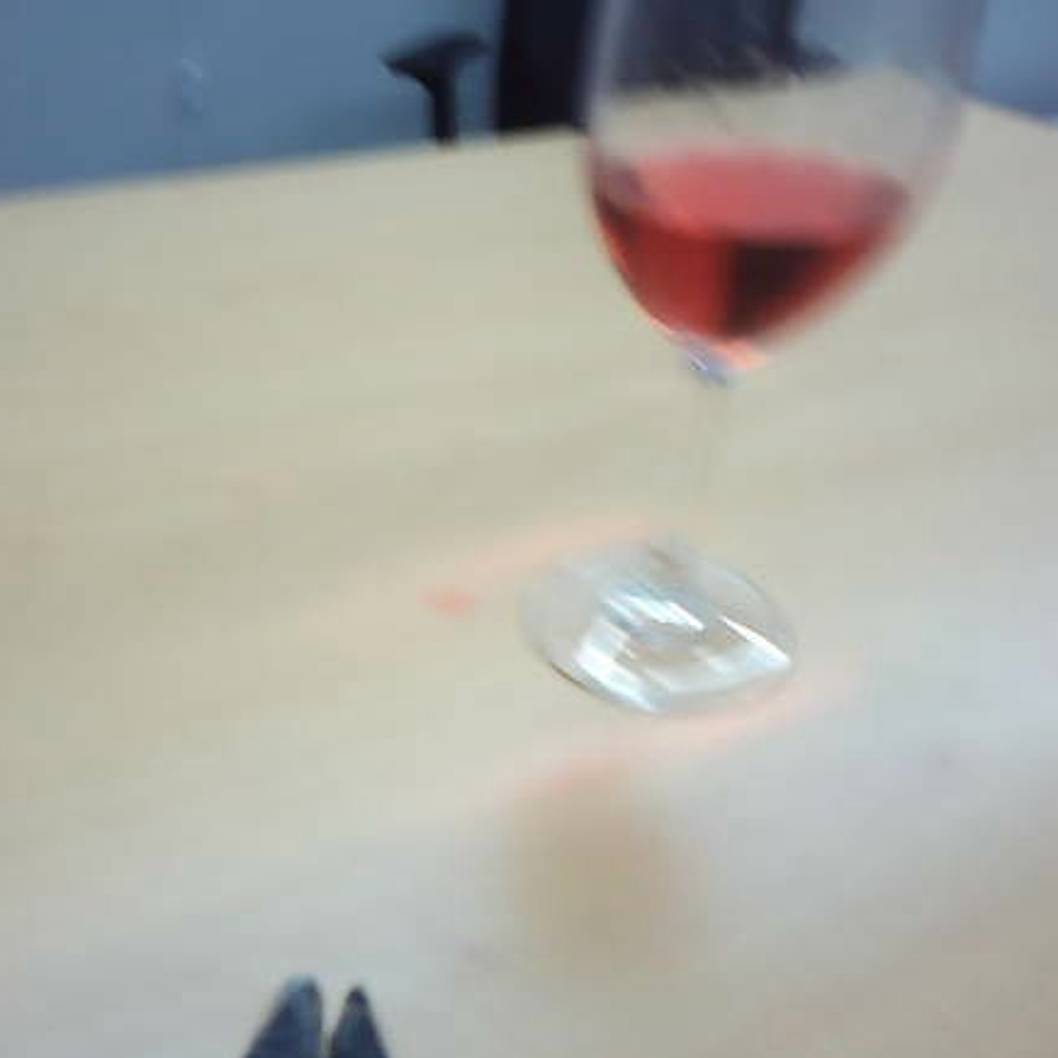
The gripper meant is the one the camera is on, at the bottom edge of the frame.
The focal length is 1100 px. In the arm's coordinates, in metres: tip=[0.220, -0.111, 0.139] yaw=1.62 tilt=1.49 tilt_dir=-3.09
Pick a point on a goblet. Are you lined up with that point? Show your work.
Goblet: at (738, 232)
Where the gripper would land if lowered straight down: below the picture
Offset right in the picture ≈ 0.066 m
Offset up in the picture ≈ 0.152 m
Picture right, in the arm's axes = (cos(yaw), sin(yaw)) = (cos(1.62), sin(1.62)) = (-0.049, 0.999)
Picture up, in the arm's axes = (-sin(yaw), cos(yaw)) = (-0.999, -0.049)
Move = offset right × picture right + offset up × picture up = 0.066 × (-0.049, 0.999) + 0.152 × (-0.999, -0.049) = (-0.155, 0.058) m
New position = tip + move = (0.220, -0.111) + (-0.155, 0.058) = (0.065, -0.053) m
Distance to move = √((-0.155)² + 0.058²) = 0.165 m
Lined up (within 0.02 m)? 0.165 ≥ 0.02, so no
